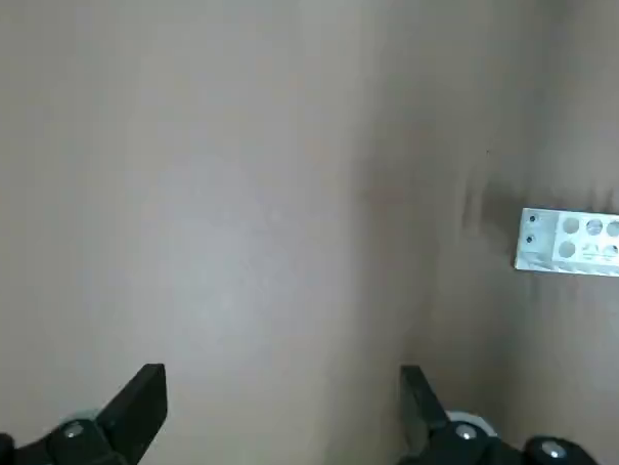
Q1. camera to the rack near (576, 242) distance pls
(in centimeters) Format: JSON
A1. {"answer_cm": 54.8}

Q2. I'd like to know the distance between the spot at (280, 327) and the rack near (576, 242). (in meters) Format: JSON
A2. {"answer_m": 0.457}

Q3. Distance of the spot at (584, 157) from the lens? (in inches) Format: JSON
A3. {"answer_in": 24.8}

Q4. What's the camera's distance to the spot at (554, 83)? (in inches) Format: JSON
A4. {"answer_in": 24.2}

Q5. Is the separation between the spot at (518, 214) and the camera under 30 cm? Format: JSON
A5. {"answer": false}

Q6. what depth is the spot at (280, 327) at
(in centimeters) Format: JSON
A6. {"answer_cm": 66.3}

